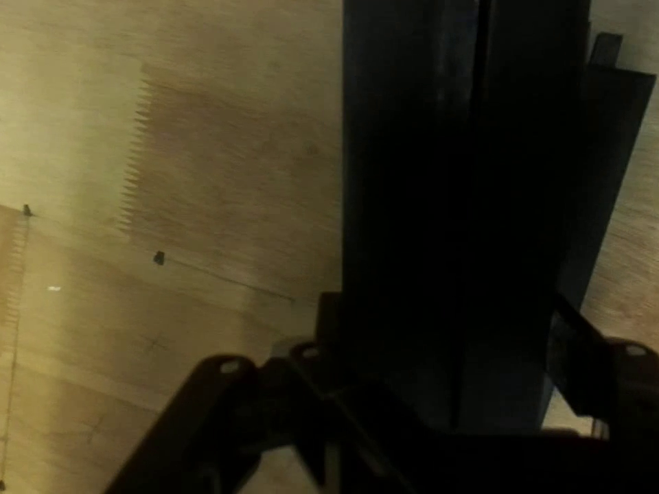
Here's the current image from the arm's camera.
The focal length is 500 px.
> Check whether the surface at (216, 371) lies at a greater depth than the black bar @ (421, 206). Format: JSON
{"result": false}
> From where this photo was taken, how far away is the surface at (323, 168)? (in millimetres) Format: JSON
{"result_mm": 200}
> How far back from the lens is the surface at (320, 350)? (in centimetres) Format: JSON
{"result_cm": 12.2}
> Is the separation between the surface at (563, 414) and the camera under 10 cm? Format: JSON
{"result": false}
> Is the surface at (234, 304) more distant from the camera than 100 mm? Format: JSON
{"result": true}
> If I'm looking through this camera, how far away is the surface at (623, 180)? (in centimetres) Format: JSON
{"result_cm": 18.0}
